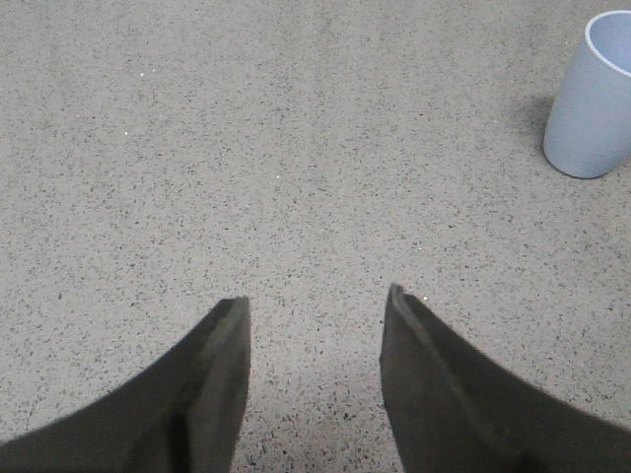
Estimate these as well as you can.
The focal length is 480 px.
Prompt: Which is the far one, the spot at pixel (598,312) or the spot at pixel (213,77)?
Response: The spot at pixel (213,77)

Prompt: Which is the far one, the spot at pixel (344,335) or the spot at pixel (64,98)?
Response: The spot at pixel (64,98)

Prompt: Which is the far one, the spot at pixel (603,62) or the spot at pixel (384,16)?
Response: The spot at pixel (384,16)

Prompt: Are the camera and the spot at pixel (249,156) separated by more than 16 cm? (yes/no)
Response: Yes

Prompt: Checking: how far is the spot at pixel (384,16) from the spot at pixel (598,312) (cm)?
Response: 35.2 cm

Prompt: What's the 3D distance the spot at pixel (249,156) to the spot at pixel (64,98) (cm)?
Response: 18.0 cm

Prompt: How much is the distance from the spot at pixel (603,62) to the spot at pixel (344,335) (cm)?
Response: 23.6 cm

